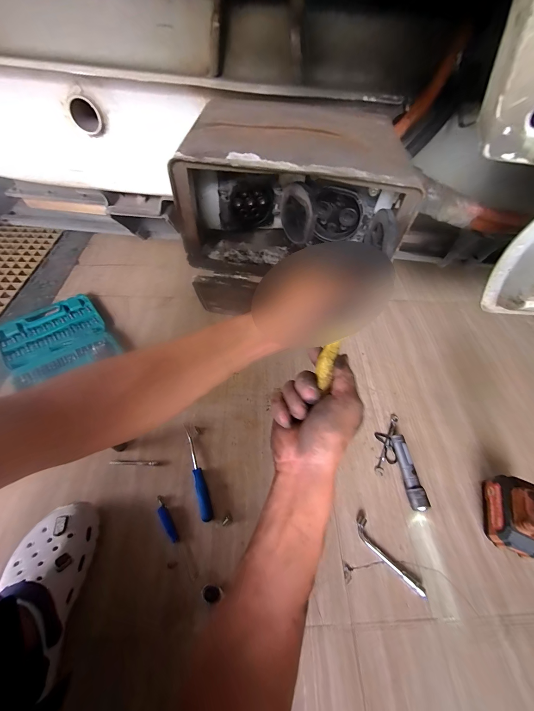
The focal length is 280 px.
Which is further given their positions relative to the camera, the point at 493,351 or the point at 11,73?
the point at 493,351

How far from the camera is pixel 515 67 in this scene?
0.188 m

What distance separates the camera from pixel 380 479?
1.914 ft

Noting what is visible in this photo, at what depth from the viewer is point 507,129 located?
214mm

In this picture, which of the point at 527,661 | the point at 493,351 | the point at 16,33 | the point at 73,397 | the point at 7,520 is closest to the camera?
the point at 73,397

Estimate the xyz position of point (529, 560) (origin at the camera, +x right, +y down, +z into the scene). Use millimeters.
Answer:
(480, 376, 506)

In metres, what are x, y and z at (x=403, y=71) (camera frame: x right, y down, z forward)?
(0.181, -0.376, 0.366)

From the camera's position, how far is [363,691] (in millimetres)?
413

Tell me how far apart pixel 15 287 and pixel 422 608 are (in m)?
1.320

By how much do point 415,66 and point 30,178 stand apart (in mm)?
599

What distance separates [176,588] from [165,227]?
2.392 feet

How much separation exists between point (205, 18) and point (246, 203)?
0.652ft

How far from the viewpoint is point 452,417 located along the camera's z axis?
2.290 feet

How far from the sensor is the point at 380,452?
624mm

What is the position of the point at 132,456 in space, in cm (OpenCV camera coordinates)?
(-28.9, 21.7, 59.4)

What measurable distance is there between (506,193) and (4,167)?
867 mm

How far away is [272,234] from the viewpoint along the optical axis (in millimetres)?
412

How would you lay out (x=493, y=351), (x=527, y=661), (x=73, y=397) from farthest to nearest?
1. (x=493, y=351)
2. (x=527, y=661)
3. (x=73, y=397)

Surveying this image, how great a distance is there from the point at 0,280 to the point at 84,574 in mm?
939

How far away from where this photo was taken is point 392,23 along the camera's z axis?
334mm

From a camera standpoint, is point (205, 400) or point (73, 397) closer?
point (73, 397)

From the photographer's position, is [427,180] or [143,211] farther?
[143,211]

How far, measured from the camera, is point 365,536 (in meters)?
0.531
